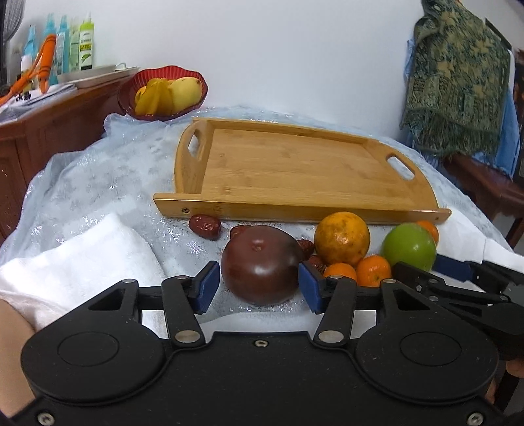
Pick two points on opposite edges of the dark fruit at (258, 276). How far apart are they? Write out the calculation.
Real size ≈ 6.1 cm
Edges: (254, 304), (268, 226)
Apparent size = sqrt((268 - 254)^2 + (304 - 226)^2) = 79 px
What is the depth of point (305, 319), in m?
0.156
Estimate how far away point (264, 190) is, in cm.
28.0
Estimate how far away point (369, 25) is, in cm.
58.9
